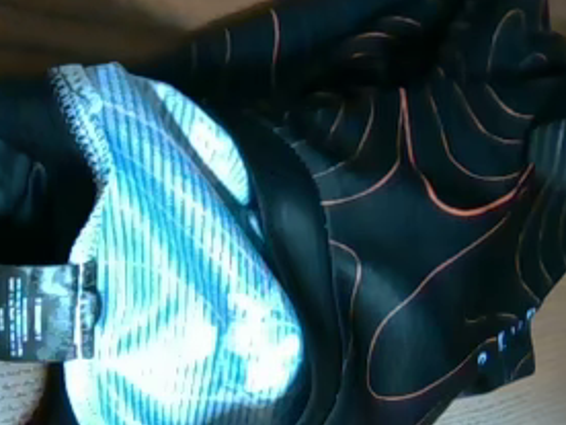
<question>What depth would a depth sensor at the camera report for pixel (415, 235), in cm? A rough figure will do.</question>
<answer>about 20 centimetres</answer>
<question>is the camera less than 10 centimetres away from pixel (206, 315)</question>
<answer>no</answer>
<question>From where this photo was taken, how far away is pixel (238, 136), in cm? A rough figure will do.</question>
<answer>about 17 centimetres</answer>
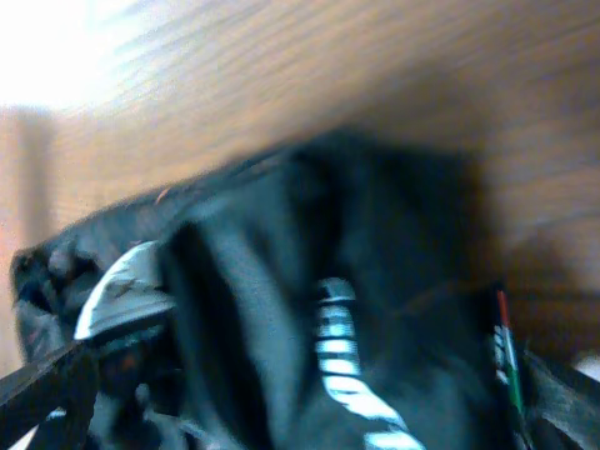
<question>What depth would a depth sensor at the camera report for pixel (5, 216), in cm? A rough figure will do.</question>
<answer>about 53 centimetres</answer>
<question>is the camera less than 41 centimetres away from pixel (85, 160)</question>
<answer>yes</answer>
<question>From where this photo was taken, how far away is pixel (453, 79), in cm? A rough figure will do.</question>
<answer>about 10 centimetres</answer>
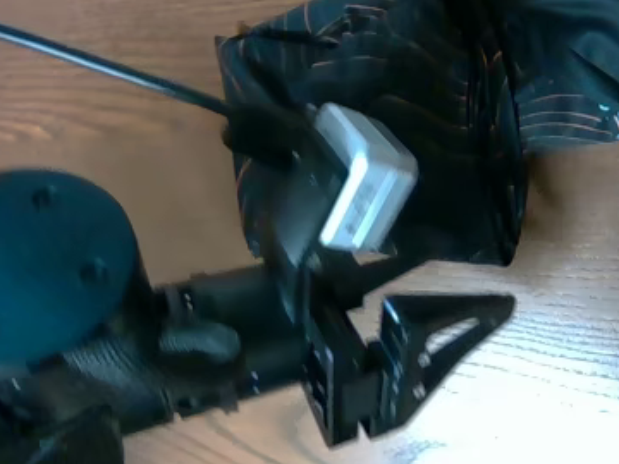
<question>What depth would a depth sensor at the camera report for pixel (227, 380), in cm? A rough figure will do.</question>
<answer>about 22 centimetres</answer>
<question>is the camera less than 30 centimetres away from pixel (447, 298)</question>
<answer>yes</answer>
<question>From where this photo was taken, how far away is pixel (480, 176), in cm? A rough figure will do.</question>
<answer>about 30 centimetres</answer>
